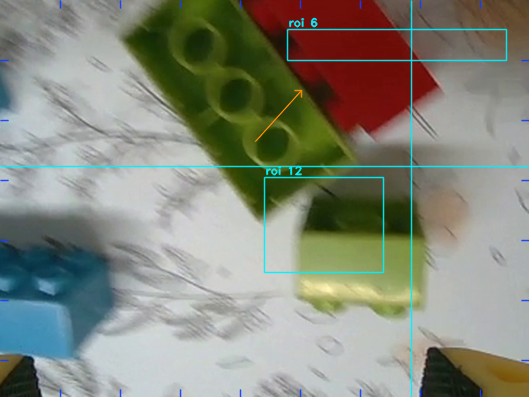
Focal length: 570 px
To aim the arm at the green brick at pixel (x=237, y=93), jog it 0.003 m right and 0.025 m up.
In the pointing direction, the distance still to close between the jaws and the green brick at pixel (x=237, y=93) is 0.073 m.
